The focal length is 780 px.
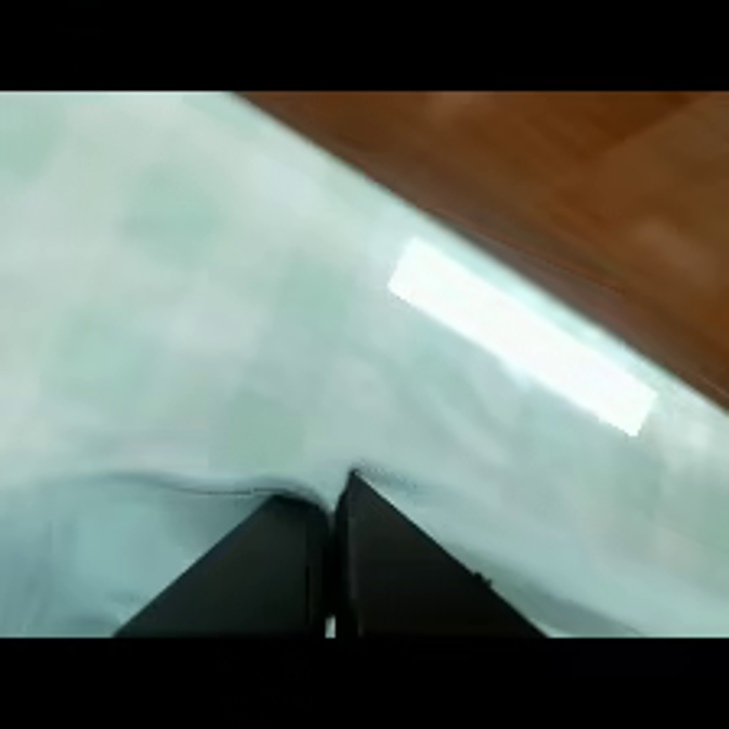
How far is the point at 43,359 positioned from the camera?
308 millimetres

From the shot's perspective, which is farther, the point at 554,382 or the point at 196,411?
the point at 554,382

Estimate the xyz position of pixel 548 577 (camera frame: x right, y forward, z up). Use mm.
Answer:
(110, 412, -106)

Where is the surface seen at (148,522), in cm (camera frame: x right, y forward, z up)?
(-7.7, 31.5, -5.9)

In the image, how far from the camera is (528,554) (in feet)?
1.338

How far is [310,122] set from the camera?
394mm

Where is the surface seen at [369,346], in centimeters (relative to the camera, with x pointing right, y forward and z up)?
(1.4, 38.4, 1.5)

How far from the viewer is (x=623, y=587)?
43.7cm

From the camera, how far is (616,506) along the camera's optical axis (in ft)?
1.466

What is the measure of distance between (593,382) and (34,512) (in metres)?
0.312

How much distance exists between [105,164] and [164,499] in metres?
0.147

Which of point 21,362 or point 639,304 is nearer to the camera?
point 21,362

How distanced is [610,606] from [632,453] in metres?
0.090

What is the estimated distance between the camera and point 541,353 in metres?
0.440

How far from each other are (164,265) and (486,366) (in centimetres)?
17.8

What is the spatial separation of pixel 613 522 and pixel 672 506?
52mm

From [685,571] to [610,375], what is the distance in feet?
0.410

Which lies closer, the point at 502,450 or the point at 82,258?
the point at 82,258

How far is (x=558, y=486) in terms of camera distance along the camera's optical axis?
427 millimetres

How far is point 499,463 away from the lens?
41.0 centimetres

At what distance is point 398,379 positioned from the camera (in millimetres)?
389
